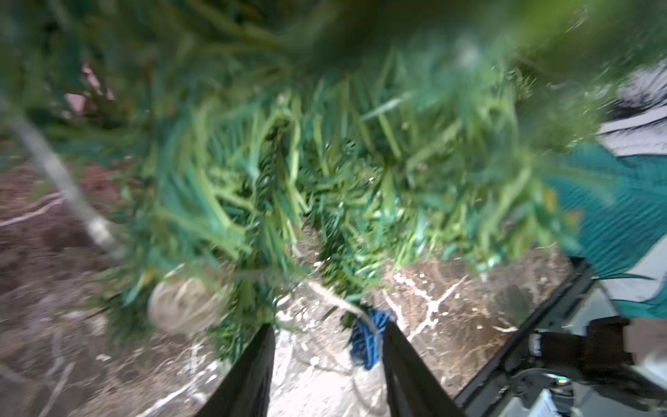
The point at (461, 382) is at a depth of 356 mm.
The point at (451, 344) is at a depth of 371 mm.
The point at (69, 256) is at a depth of 247 mm.
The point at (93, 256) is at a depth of 254 mm.
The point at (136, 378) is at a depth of 235 mm.
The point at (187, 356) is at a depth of 254 mm.
